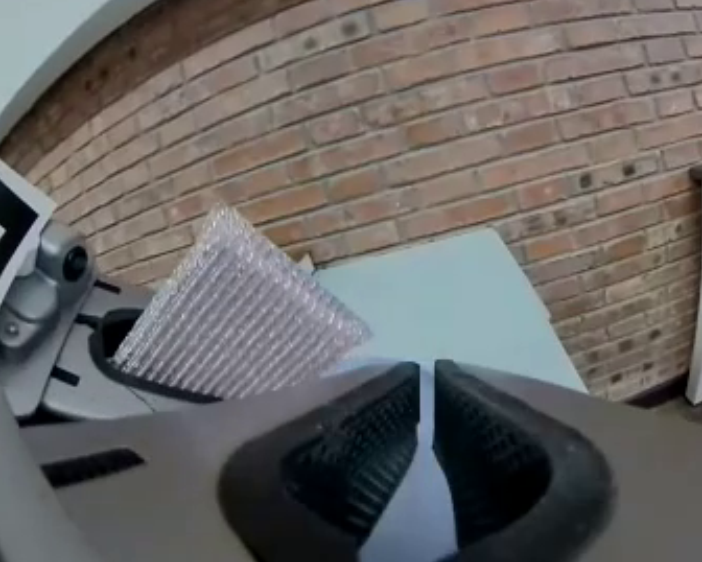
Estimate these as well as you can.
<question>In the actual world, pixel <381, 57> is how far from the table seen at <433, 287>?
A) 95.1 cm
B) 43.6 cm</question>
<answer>B</answer>
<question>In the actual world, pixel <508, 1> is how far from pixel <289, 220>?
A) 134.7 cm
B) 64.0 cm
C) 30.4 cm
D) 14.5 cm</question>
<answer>B</answer>
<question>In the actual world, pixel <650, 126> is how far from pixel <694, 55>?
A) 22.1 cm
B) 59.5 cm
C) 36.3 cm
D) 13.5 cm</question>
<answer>A</answer>
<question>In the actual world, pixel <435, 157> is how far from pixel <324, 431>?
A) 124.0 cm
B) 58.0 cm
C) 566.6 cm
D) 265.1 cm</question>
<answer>B</answer>
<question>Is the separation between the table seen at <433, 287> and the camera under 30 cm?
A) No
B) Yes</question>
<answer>A</answer>
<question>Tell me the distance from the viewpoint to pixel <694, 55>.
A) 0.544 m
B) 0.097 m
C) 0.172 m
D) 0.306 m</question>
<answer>D</answer>
